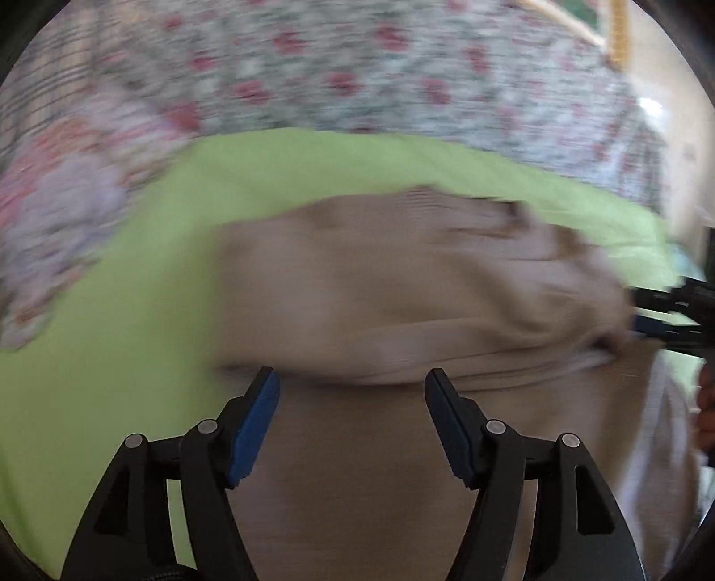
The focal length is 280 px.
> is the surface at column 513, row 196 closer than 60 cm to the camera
yep
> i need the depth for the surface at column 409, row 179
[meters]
approximately 0.334 m
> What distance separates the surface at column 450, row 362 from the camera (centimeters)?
approximately 16.7 cm
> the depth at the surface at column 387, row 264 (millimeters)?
approximately 215 mm
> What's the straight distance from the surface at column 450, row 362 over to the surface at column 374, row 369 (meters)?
approximately 0.051 m
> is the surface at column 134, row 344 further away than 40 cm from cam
nope
